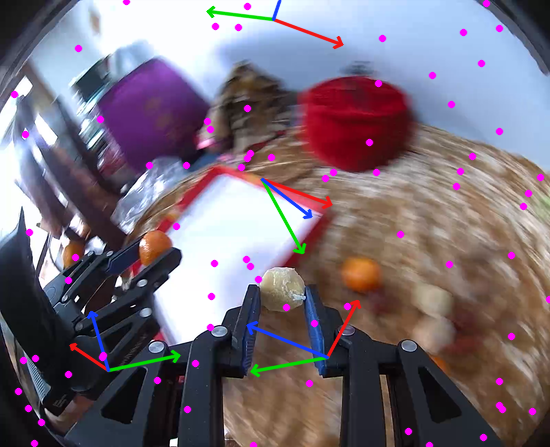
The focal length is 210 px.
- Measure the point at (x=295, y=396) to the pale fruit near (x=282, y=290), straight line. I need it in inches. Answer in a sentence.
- The Euclidean distance from the point at (x=295, y=396) to the pale fruit near (x=282, y=290) measures 4.7 inches.
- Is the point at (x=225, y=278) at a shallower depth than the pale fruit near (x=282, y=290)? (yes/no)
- No
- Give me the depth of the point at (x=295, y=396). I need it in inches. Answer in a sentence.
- The z-distance from the camera to the point at (x=295, y=396) is 5.8 inches.
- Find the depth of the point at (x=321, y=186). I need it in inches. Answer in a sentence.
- In this image, the depth of the point at (x=321, y=186) is roughly 10.8 inches.
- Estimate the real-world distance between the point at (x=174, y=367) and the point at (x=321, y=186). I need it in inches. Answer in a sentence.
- The distance of the point at (x=174, y=367) from the point at (x=321, y=186) is about 10.3 inches.
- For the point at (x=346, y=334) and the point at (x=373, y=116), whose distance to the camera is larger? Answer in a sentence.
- Given the point at (x=346, y=334) and the point at (x=373, y=116), the farther one from the lens is the point at (x=373, y=116).
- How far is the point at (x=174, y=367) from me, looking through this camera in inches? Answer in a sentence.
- Relative to the camera, the point at (x=174, y=367) sits at a depth of 2.4 inches.
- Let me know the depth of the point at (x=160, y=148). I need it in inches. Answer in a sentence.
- The point at (x=160, y=148) is at a depth of 17.0 inches.
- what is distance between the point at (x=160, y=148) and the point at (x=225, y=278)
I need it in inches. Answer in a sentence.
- The distance from the point at (x=160, y=148) to the point at (x=225, y=278) is 15.6 inches.
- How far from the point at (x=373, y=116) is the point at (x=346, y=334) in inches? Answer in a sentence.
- The point at (x=373, y=116) lies at a distance from the point at (x=346, y=334) of about 9.3 inches.
